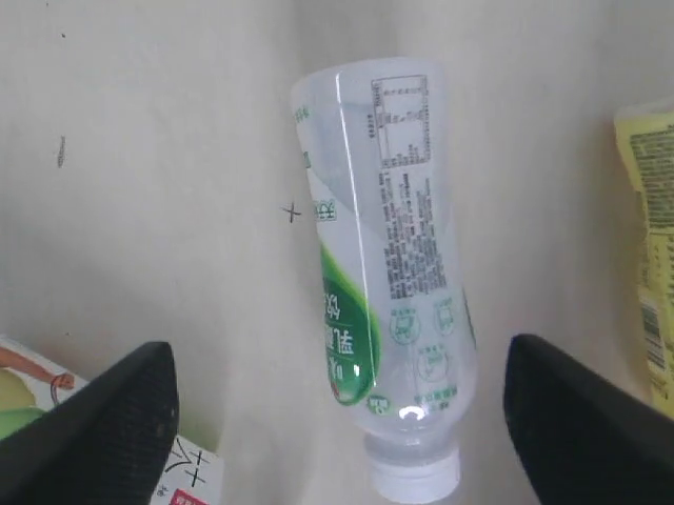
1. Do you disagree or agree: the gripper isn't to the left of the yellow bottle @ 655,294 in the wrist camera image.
disagree
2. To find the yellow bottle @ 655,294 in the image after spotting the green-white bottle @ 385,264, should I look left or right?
right
